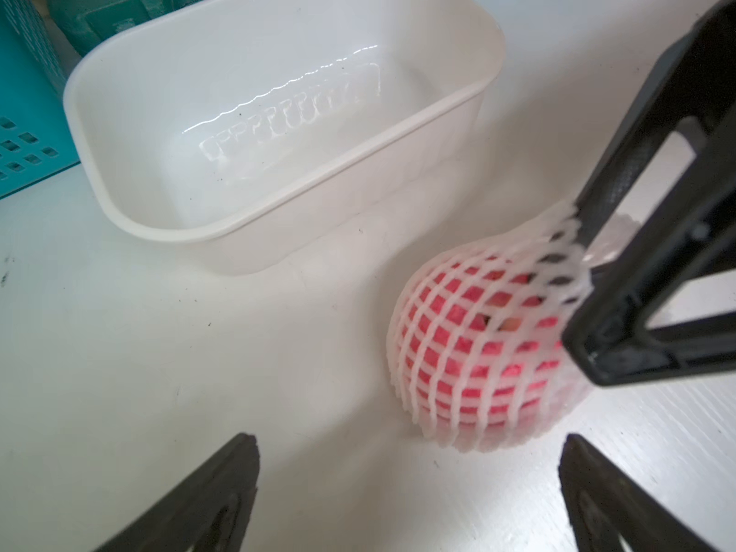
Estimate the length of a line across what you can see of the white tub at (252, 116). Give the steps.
True size ≈ 23.6 cm
Edges: (93, 189), (498, 29)
Size in pixels = sqrt((498 - 93)^2 + (189 - 29)^2) = 435 px
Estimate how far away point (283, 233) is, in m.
0.178
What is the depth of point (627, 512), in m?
0.066
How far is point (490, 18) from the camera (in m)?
0.195
